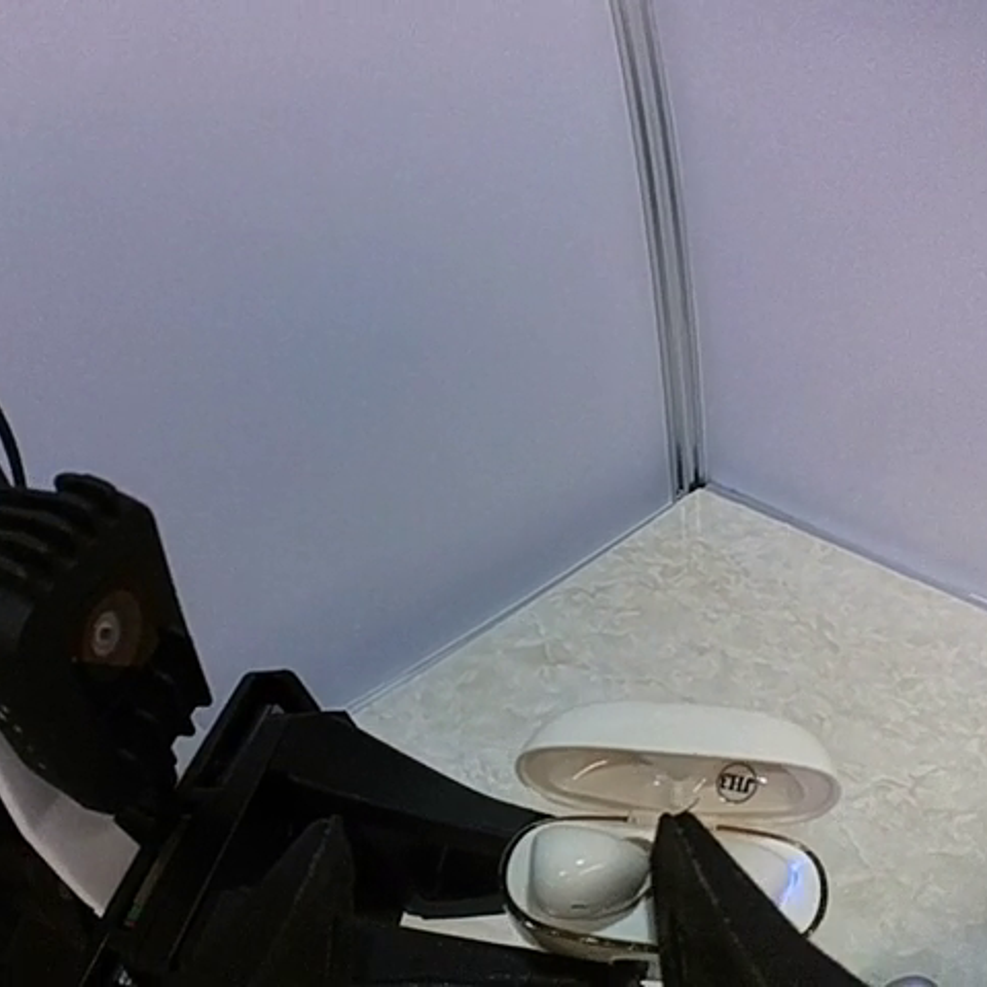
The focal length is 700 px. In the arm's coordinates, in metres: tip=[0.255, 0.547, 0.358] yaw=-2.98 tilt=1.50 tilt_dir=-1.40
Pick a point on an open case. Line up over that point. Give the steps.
Open case: at (679, 772)
Spot straight below the gripper: (514, 880)
Error right in the picture ≈ 0.028 m
Error up in the picture ≈ 0.010 m
Picture right, in the arm's axes = (cos(yaw), sin(yaw)) = (cos(-2.98), sin(-2.98)) = (-0.987, -0.161)
Picture up, in the arm's axes = (-sin(yaw), cos(yaw)) = (0.161, -0.987)
Move = error right · picture right + error up · picture up = 0.028 · (-0.987, -0.161) + 0.010 · (0.161, -0.987) = (-0.026, -0.014) m
New position = tip + move = (0.255, 0.547) + (-0.026, -0.014) = (0.229, 0.533) m
Length of the move = √((-0.026)² + (-0.014)²) = 0.030 m
Lined up before the move (within 0.02 m)? 0.030 ≥ 0.02, so no
